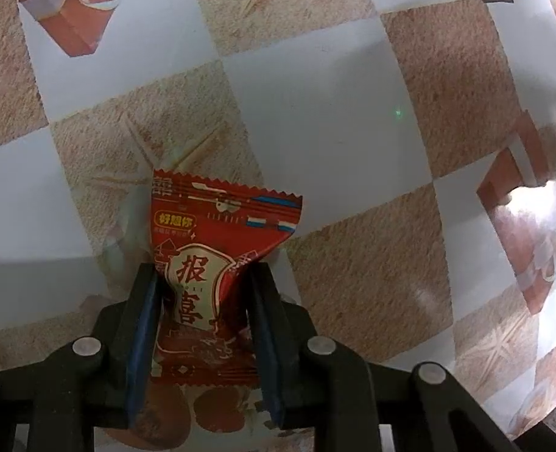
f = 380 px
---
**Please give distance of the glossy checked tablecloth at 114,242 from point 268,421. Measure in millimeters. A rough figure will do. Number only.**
88

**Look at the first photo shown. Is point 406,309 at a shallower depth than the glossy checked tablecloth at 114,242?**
No.

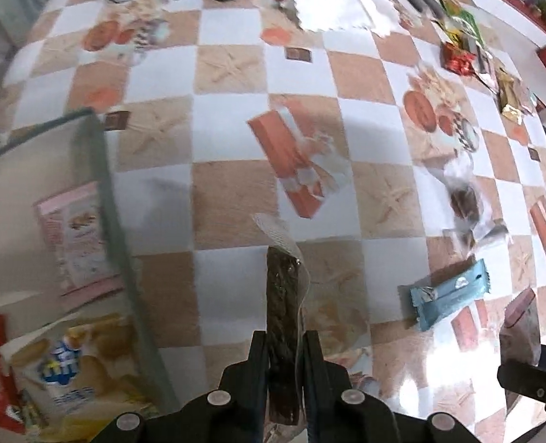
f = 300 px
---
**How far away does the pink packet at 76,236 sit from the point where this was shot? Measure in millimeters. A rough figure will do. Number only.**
185

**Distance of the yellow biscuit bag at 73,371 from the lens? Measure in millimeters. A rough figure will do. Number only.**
159

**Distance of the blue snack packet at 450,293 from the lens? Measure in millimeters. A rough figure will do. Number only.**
220

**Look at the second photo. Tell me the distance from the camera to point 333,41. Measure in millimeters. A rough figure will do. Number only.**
275

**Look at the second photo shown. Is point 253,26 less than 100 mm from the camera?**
No.

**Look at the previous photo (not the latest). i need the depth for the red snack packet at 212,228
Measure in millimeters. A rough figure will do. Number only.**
103

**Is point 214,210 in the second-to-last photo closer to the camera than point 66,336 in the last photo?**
Yes.

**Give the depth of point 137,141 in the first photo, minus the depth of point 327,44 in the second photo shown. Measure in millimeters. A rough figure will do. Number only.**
-167

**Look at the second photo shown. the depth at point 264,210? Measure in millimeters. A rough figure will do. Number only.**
218

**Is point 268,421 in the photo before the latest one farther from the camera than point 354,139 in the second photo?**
No.

